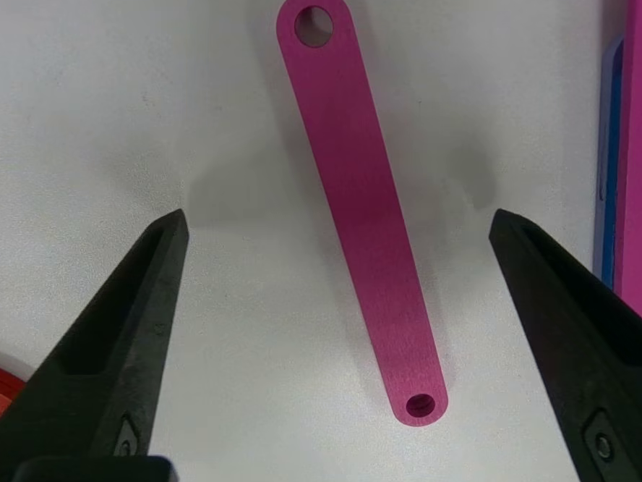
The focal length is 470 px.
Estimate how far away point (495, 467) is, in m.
0.164
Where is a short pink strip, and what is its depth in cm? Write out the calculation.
Location: (361, 205)
Edge pixels: (331, 215), (399, 197)
Size in pixels = sqrt((399 - 331)^2 + (215 - 197)^2) = 70 px
True size: about 1.8 cm
Distance = focal length * true size / size in pixels = 470 * 1.8 / 70 = 12.1 cm
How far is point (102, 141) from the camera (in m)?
0.122
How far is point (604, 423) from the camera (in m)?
0.076
